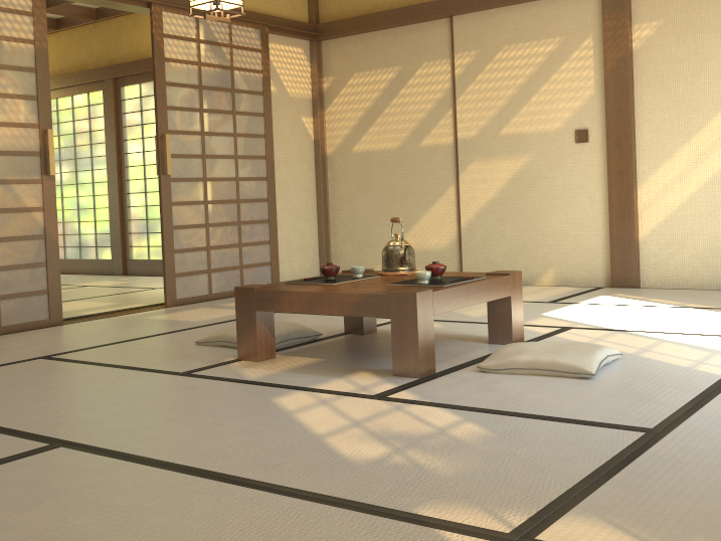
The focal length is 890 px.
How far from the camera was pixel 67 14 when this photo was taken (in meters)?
9.49

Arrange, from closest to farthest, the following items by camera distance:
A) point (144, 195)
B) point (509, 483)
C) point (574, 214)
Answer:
point (509, 483) → point (574, 214) → point (144, 195)

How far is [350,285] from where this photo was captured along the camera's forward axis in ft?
13.7

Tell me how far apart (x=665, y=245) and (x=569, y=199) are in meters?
0.79

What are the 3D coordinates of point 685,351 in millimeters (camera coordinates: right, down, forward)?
(1432, 355, 4064)

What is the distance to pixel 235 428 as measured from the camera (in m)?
2.95

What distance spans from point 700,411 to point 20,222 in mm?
4220

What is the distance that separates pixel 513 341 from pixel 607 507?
7.42ft

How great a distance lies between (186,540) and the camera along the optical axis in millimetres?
1981

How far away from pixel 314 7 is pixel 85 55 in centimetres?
340

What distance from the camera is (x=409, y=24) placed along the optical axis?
7.64m

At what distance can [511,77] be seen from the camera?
7144 mm

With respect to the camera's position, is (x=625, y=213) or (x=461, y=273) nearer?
(x=461, y=273)

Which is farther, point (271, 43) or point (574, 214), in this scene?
point (271, 43)

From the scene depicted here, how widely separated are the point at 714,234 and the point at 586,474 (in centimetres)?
451

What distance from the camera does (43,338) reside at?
5189 millimetres

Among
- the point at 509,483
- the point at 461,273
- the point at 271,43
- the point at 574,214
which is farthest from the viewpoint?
the point at 271,43

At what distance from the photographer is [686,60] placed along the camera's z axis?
6.39 metres

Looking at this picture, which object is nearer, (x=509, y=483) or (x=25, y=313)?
(x=509, y=483)

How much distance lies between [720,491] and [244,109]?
5690 mm

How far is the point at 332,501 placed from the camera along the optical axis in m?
2.22

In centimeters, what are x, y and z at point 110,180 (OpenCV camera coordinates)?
(-284, -102, 993)

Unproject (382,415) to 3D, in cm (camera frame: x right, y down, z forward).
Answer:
(7, 49, 306)
